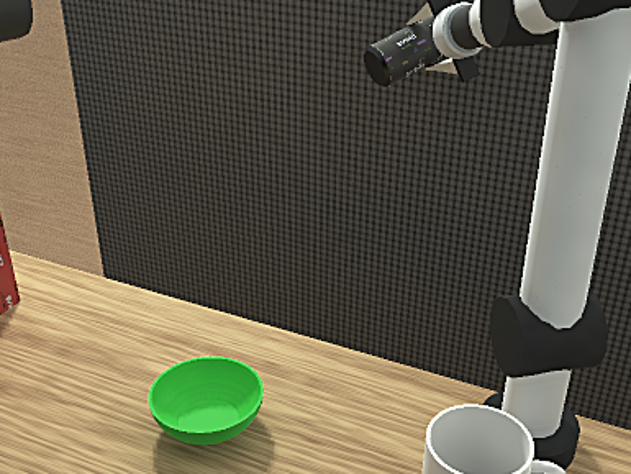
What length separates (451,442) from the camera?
692 mm

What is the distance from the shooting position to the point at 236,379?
0.83 meters

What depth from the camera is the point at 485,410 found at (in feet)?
2.21

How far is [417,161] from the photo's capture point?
3.742 feet

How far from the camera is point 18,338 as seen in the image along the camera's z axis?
92.6 cm

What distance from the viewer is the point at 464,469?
0.71 m

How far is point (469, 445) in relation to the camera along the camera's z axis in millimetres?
697

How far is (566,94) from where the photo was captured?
0.59 meters
